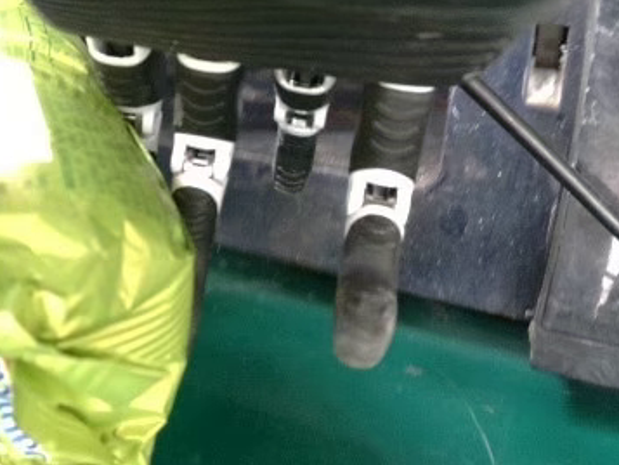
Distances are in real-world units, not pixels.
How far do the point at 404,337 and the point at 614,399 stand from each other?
0.217 ft

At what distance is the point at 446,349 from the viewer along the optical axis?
7.66 inches

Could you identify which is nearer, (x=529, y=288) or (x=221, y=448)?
(x=221, y=448)

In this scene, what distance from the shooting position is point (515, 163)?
0.183 m

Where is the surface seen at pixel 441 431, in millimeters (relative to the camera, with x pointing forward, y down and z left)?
(156, 50, -33)

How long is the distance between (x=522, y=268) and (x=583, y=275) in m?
0.035

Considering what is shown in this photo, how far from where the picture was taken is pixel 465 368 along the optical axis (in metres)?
0.186

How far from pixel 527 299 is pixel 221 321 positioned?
95 mm

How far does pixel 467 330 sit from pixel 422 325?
0.048 ft

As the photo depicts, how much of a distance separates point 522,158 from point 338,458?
99 millimetres

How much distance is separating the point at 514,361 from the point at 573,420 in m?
0.030

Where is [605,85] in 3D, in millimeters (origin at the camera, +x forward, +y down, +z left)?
(141, -34, -70)

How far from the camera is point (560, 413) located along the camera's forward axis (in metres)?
0.165

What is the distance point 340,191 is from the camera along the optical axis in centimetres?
20.7

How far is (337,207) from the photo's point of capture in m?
0.209

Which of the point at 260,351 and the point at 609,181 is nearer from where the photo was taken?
the point at 609,181

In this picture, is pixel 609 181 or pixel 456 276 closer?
pixel 609 181

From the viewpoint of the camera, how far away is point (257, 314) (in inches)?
8.16

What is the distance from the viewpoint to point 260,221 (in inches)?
8.70

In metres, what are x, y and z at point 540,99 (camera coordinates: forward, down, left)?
(0.176, -0.037, -0.066)

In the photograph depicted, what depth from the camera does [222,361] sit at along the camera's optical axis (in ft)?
0.586
